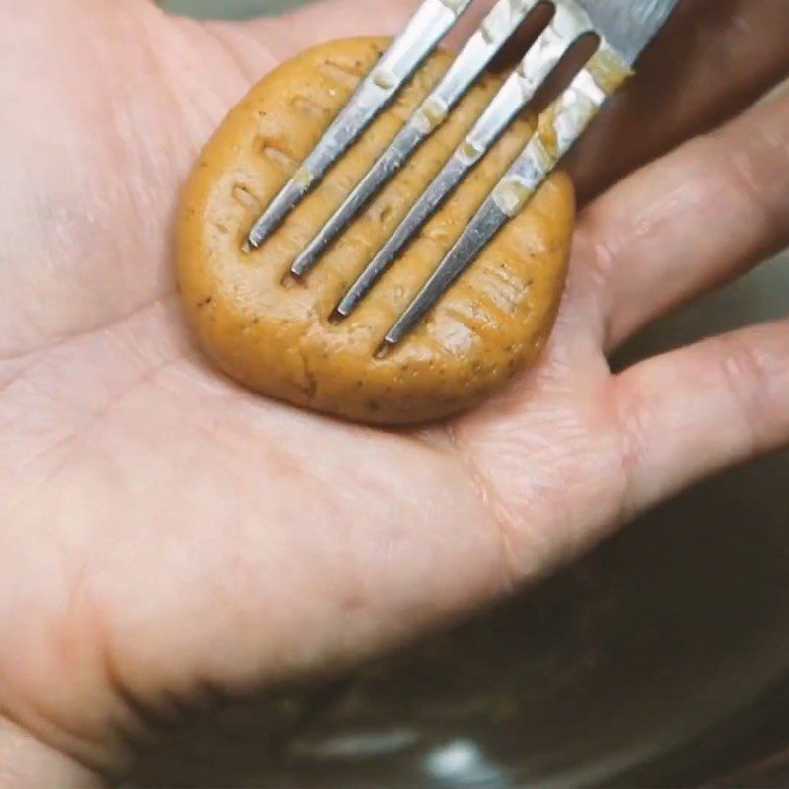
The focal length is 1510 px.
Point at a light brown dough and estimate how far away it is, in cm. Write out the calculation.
Position in the image: (299, 314)
Endpoints: (195, 169), (541, 343)
Size in the image = √((541 - 195)² + (343 - 169)²) = 387 px
Real size ≈ 4.9 cm
Distance = focal length × real size / size in the image = 1510 × 4.9 / 387 = 19.1 cm
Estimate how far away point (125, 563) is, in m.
0.177
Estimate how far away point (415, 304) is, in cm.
18.6
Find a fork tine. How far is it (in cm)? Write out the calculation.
Position in the image: (523, 177)
Endpoints: (390, 342), (617, 55)
Size in the image = √((617 - 390)² + (342 - 55)²) = 366 px
Real size ≈ 4.7 cm
Distance = focal length × real size / size in the image = 1510 × 4.7 / 366 = 19.4 cm
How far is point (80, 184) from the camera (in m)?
0.197
